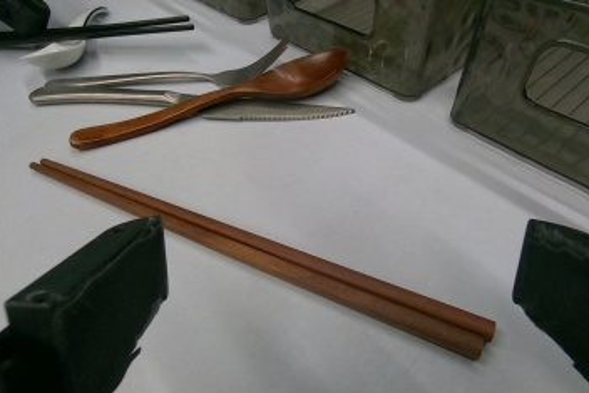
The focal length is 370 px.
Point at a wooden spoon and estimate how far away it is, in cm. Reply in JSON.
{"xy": [302, 77], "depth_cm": 23.3}
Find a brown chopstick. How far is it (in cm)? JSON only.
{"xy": [422, 325], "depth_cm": 13.4}
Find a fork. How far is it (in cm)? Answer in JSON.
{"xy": [230, 77], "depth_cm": 26.1}
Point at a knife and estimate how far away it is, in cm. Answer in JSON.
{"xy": [241, 111], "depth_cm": 23.5}
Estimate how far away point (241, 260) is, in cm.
16.1
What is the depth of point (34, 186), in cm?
20.6
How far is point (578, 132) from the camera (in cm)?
16.6
